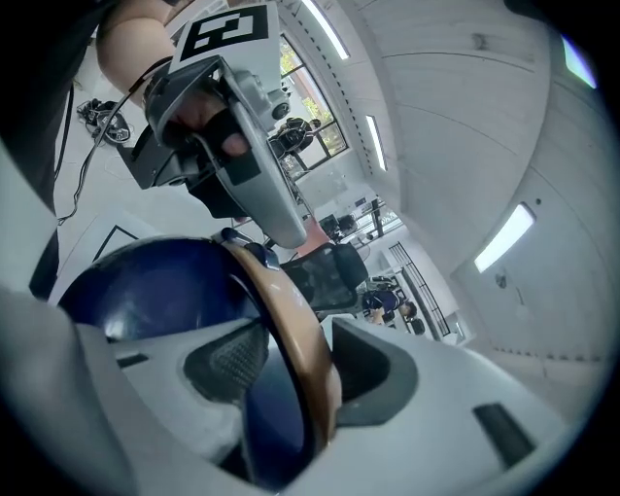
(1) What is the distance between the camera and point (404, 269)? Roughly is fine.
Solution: Point (404, 269) sits 108 inches from the camera.
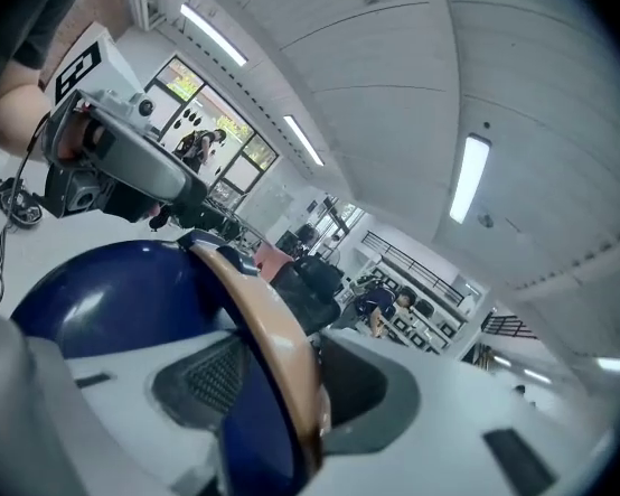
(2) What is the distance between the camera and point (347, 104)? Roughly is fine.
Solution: Point (347, 104) sits 69 inches from the camera.
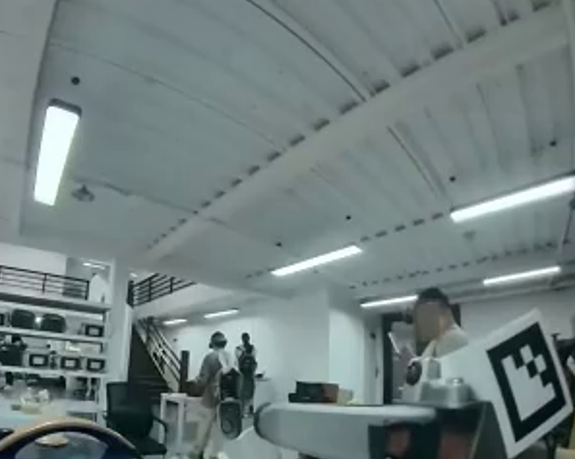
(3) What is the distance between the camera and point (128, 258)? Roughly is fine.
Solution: Point (128, 258) sits 143 inches from the camera.
